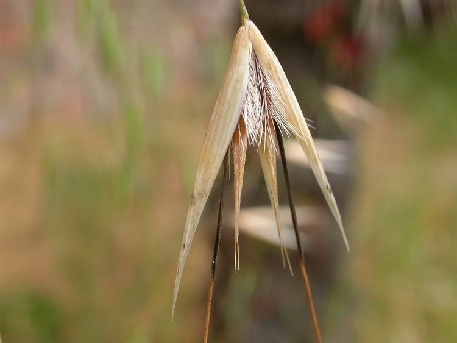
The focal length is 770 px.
length the papery husk at [216, 140] please
Reply in plain English.
Answer:
Roughly 0.023 m at its longest.
Tell me the distance between the white silky hair tuft at [264, 108] and the papery husk at [216, 140]. Reply in plain English.
Answer:
approx 0.008 m
Range to the papery husk at [216, 140]? Reply in plain English.
Answer:
The papery husk at [216, 140] sits about 0.059 m away.
